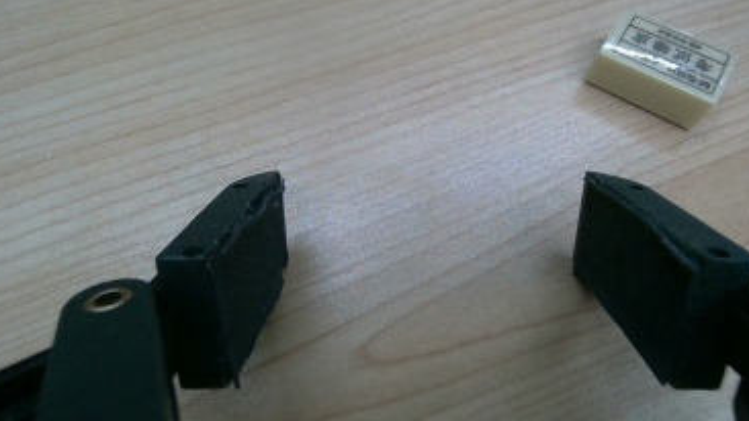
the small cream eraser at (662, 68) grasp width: 3.1 cm
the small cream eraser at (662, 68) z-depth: 11.8 cm
